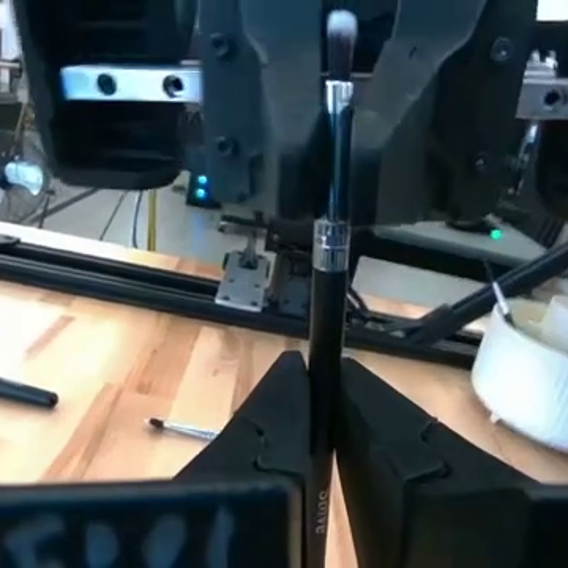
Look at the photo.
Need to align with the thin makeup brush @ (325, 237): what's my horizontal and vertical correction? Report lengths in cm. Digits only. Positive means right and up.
(-0.2, +3.3)
